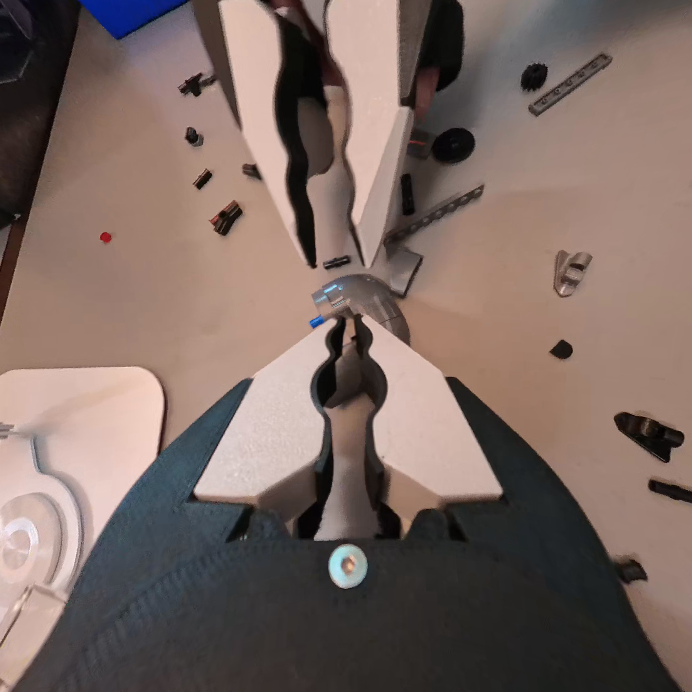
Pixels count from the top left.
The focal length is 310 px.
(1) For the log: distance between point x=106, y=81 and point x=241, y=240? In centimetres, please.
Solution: Approximately 25.0 centimetres.
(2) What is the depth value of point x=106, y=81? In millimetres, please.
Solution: Approximately 303 millimetres.
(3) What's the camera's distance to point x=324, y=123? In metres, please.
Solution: Approximately 0.170 metres.
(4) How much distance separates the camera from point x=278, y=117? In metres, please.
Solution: Approximately 0.131 metres.
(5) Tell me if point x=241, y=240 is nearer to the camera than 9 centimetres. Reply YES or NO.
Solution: NO.
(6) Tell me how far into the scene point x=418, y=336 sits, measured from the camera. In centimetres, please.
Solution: Approximately 17.2 centimetres.
